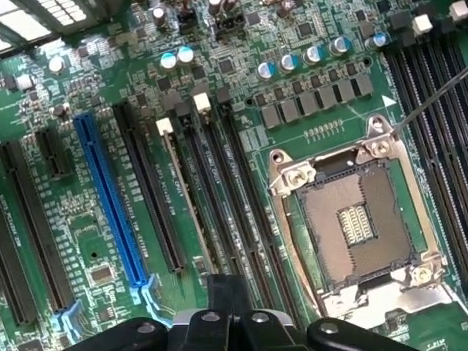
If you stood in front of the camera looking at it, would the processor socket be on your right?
no
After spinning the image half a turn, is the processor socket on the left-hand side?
yes
